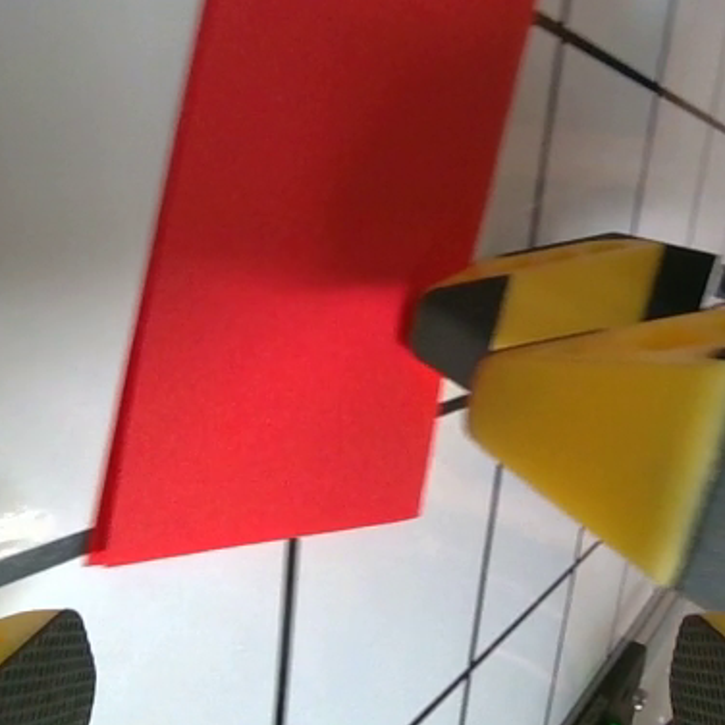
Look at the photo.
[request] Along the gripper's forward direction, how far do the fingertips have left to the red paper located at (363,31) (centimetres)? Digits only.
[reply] 8.3
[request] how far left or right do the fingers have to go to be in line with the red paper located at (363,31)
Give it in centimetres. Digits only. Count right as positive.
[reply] -0.3
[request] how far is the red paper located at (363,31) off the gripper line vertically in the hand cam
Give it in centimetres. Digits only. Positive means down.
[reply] -6.6
